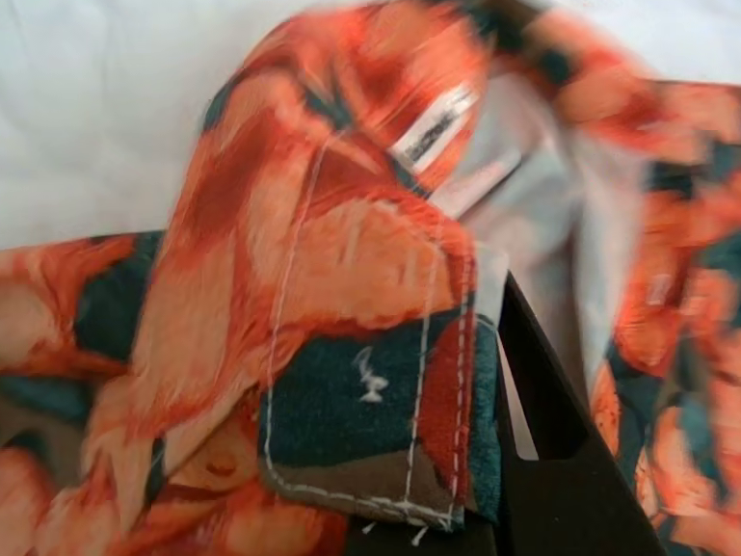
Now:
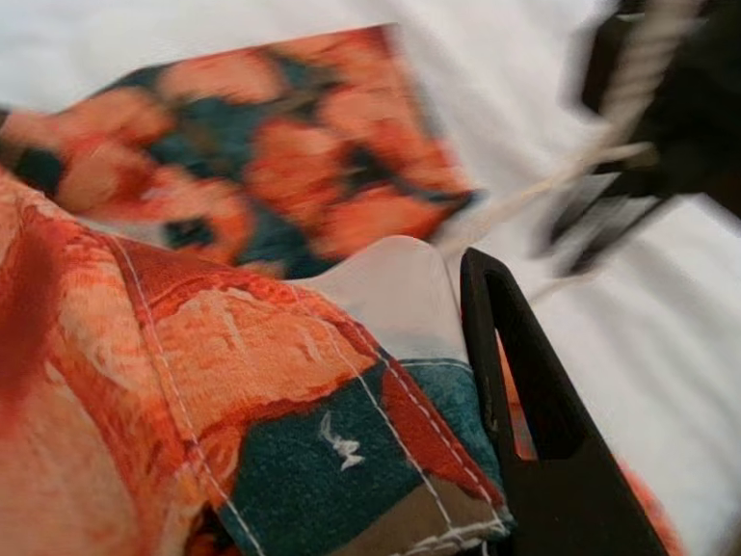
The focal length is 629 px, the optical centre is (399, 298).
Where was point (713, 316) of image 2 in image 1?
out of view
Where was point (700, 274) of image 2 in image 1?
out of view
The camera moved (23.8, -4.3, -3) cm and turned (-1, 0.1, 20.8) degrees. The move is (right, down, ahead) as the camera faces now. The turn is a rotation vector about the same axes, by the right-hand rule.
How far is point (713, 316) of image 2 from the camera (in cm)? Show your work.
Match in image 1: out of view, so can't triangulate
Estimated depth ≈ 49.1 cm
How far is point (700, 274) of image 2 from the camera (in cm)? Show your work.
Match in image 1: out of view, so can't triangulate
Estimated depth ≈ 49.8 cm
